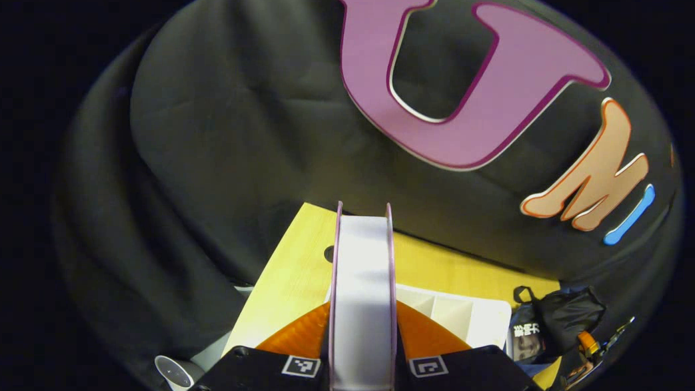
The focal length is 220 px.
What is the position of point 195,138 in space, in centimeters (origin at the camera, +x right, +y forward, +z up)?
(-29.0, 31.7, 13.0)

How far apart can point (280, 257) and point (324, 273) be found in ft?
0.354

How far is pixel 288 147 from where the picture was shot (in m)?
0.377

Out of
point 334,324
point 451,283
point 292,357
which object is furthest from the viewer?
point 451,283

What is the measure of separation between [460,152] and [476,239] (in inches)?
12.78

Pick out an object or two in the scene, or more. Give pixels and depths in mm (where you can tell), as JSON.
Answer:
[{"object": "thick book", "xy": [362, 303], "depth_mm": 105}, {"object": "white bookshelf", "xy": [472, 313], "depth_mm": 254}, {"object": "yellow counter", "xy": [284, 283], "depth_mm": 404}, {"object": "schoolbag", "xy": [558, 317]}]

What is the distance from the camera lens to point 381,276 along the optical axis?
11.7cm

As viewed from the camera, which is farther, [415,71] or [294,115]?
[294,115]

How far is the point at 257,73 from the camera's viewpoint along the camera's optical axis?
0.848 feet

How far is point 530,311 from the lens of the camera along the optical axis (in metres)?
0.370

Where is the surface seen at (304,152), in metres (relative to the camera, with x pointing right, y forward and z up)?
(-0.079, 0.381, 0.090)

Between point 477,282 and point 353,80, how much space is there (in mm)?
637

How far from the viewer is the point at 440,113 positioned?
0.227m

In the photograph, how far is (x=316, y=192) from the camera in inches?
19.17

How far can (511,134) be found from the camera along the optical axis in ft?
0.514

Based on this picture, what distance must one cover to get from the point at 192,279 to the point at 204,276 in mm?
45

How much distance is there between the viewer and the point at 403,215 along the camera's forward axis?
458 mm

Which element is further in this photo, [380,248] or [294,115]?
[294,115]
